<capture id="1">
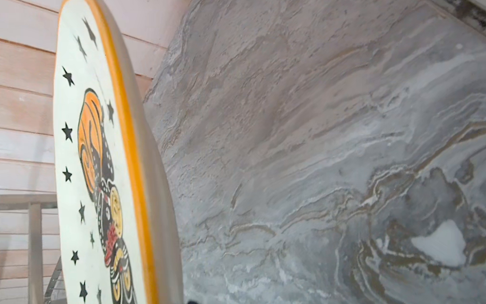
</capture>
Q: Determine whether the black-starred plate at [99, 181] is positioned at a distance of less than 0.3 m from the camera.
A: yes
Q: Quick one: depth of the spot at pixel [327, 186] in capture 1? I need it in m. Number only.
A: 0.229
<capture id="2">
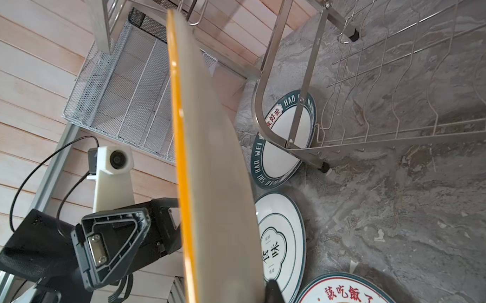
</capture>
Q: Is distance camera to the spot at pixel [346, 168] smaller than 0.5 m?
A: yes
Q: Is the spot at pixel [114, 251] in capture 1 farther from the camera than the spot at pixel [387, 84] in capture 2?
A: no
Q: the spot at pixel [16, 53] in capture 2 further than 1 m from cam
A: no
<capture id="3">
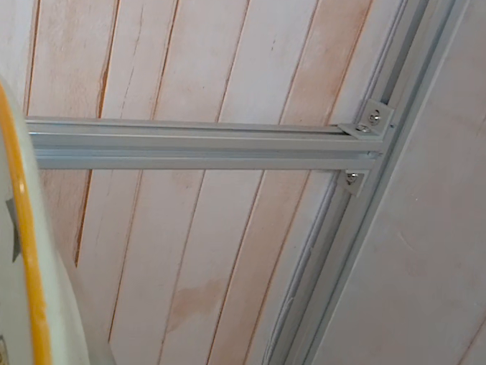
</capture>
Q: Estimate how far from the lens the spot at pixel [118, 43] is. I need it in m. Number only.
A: 0.389
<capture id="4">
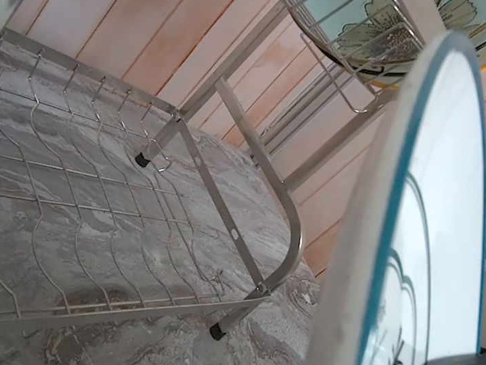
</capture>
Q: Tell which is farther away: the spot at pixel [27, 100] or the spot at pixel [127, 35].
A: spot at pixel [127, 35]
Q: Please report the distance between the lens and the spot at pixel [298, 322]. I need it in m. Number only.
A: 0.624
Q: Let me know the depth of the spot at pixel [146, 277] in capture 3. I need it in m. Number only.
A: 0.527
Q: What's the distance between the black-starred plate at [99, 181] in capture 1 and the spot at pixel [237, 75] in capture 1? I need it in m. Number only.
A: 0.184
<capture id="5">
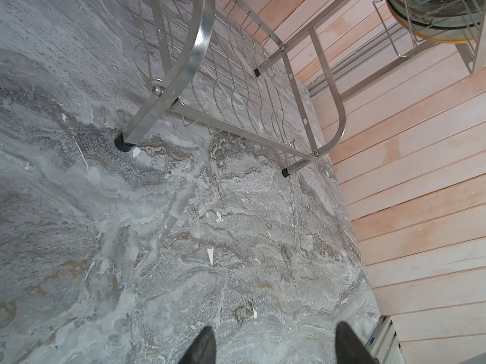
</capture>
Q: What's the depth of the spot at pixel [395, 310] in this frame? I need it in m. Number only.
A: 0.649
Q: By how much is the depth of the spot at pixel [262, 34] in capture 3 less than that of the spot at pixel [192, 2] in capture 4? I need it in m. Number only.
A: 0.165
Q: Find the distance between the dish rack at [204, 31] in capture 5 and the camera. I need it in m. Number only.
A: 0.191
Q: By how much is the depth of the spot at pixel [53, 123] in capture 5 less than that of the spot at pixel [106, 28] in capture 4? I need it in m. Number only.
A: 0.364
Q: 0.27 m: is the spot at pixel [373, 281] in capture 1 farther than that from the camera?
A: no
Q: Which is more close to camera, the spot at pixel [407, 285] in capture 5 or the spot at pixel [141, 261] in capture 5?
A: spot at pixel [141, 261] in capture 5
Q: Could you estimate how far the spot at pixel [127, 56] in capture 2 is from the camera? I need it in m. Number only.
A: 0.679
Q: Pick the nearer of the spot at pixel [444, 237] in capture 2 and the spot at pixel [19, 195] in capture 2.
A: spot at pixel [444, 237] in capture 2
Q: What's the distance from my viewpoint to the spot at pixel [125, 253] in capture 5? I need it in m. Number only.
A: 0.232
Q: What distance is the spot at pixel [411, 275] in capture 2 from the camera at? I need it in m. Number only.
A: 0.226
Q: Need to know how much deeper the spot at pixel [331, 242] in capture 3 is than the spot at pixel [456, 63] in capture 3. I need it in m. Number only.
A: 0.093
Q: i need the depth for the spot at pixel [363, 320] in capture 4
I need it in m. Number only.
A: 0.067
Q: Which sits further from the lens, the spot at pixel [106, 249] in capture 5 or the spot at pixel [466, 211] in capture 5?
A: spot at pixel [466, 211] in capture 5
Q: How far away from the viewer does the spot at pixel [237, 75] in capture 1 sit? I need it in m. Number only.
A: 0.298
